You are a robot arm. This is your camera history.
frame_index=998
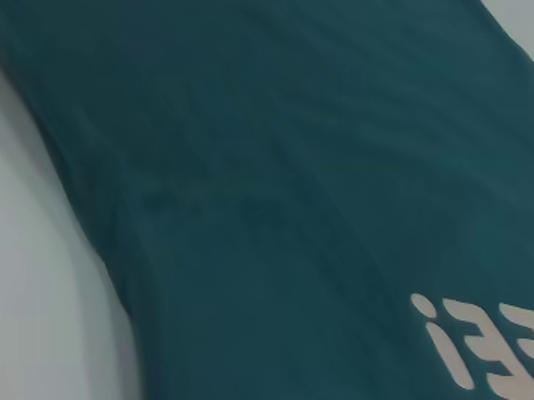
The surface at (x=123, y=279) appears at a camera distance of 0.314m.
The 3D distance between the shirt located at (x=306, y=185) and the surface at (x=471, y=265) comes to 0.094m.
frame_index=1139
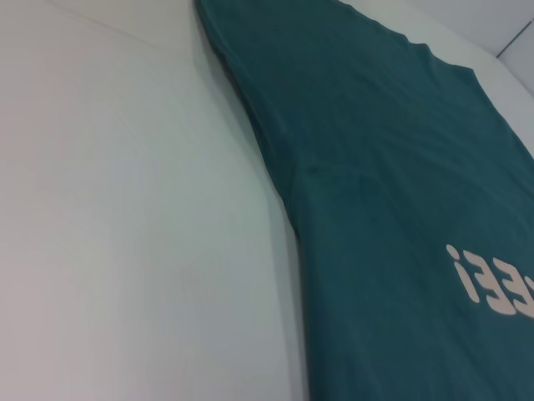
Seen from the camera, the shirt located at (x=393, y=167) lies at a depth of 0.438m.
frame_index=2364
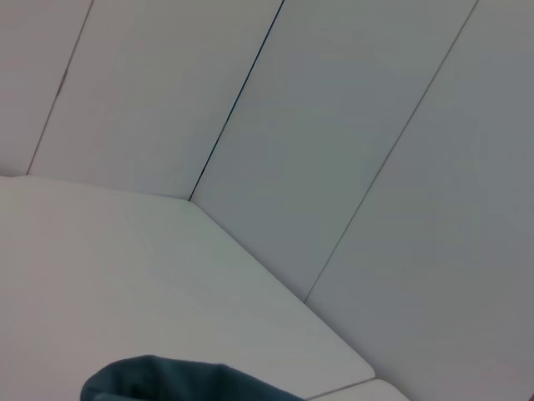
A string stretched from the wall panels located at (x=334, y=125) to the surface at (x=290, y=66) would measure 0.177m.
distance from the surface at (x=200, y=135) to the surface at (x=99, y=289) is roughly 0.513m
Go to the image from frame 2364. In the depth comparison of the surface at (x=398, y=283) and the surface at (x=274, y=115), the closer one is the surface at (x=398, y=283).
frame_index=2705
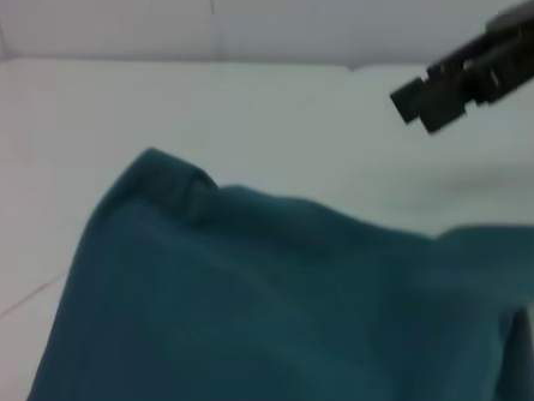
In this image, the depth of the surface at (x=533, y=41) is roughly 0.393m.
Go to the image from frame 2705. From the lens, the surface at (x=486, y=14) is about 0.747m away.
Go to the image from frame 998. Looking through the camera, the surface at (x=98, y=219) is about 0.332m away.
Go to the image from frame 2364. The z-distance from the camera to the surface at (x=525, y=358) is 0.754m.
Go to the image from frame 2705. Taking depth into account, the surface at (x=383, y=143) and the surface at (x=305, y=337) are 0.287m apart.
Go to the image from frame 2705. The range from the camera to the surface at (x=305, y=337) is 0.361m.
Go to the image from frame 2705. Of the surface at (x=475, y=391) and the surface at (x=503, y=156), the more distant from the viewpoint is the surface at (x=503, y=156).
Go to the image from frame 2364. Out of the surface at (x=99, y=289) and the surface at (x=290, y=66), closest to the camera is the surface at (x=99, y=289).
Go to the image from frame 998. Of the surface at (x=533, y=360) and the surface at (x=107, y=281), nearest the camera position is the surface at (x=107, y=281).
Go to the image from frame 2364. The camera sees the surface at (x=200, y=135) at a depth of 1.125m.
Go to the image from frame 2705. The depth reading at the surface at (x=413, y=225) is 0.475m.
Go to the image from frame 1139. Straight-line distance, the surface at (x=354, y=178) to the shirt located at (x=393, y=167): 0.069m.
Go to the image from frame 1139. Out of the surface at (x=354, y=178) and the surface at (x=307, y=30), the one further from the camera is the surface at (x=307, y=30).
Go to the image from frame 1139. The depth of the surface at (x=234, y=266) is 0.256m.
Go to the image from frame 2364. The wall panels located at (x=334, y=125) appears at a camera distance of 0.989m.
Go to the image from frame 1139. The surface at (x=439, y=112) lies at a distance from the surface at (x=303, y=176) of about 0.352m.
